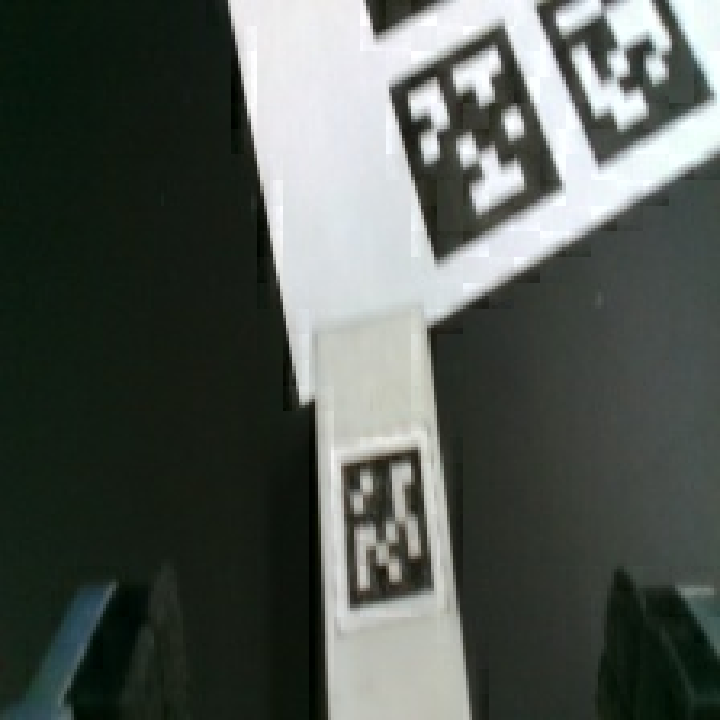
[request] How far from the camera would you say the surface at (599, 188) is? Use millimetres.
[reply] 176 millimeters
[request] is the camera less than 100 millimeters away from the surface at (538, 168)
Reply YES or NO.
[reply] NO
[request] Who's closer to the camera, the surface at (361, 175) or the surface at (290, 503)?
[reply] the surface at (290, 503)
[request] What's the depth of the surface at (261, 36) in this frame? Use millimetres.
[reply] 204 millimeters
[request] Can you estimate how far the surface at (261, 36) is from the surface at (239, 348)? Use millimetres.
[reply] 79 millimeters
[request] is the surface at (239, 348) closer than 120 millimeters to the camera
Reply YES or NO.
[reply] NO
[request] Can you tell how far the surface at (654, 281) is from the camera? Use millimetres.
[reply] 166 millimeters
